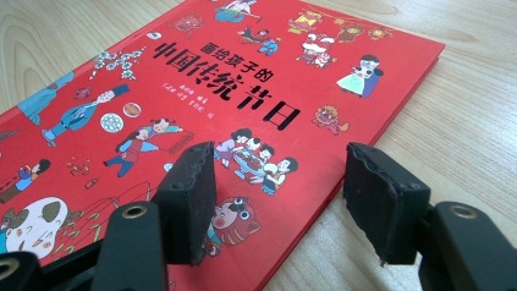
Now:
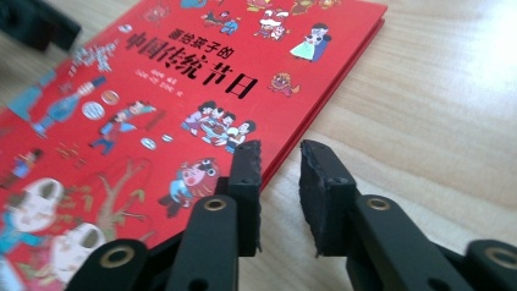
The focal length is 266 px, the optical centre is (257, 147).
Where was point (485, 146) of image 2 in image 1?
out of view
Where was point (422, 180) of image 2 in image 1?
out of view
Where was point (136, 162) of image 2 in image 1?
hidden
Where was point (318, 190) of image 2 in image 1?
on the gripper
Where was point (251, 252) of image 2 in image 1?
on the gripper
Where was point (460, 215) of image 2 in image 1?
out of view
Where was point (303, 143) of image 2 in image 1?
on the gripper
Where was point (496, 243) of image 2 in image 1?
on the gripper
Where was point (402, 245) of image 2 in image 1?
on the gripper
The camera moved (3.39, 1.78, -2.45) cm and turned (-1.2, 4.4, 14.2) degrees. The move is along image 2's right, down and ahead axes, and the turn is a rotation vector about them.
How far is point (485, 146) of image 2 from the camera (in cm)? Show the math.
In image 1: out of view, so can't triangulate
Estimated depth ~ 11.1 cm
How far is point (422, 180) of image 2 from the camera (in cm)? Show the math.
In image 1: out of view, so can't triangulate
Estimated depth ~ 10.9 cm
